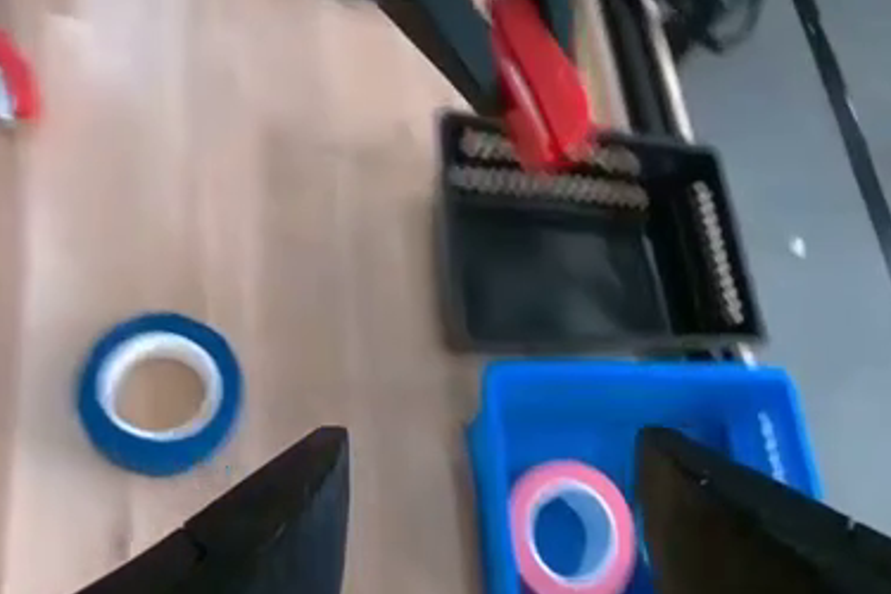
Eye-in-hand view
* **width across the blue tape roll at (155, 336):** 6.0 centimeters.
